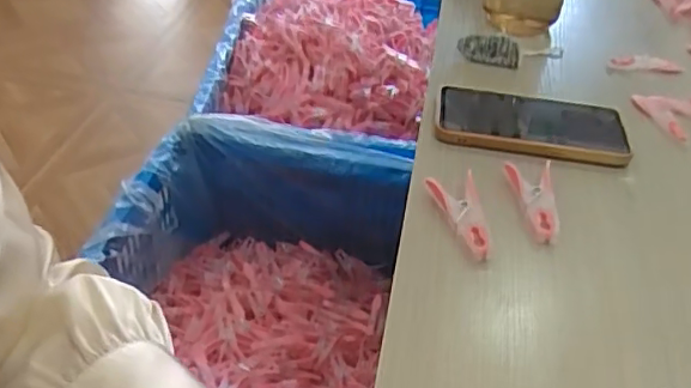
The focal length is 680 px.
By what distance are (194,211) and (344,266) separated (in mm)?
267

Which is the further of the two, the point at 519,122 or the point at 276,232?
the point at 276,232

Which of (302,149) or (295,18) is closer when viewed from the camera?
(302,149)

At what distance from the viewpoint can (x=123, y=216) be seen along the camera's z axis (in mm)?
916

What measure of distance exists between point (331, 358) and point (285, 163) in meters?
0.331

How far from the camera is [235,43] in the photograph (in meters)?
1.322

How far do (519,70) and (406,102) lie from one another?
62.7 centimetres

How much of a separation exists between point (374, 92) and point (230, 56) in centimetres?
28.9

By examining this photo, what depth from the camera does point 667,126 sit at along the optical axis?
568 mm

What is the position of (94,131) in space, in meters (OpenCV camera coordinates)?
(-0.641, -0.160, 1.764)

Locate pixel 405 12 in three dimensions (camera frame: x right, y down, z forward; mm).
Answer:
(132, -397, 1491)

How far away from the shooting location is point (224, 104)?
119.9 cm

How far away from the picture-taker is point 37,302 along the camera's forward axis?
344 millimetres

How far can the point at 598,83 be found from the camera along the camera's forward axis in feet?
2.177

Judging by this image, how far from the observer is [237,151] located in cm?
111.1

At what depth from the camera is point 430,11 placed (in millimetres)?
1524

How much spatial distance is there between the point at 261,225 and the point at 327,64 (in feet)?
1.022

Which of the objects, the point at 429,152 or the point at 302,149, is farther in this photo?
the point at 302,149

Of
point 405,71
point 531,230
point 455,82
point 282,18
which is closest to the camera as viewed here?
point 531,230

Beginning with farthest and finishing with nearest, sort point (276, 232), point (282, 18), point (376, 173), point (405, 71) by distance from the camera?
point (282, 18)
point (405, 71)
point (276, 232)
point (376, 173)

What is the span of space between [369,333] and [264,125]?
374 mm

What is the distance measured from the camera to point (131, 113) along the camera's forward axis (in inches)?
69.91

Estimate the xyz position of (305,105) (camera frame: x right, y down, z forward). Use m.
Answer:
(-0.068, -0.152, 1.177)
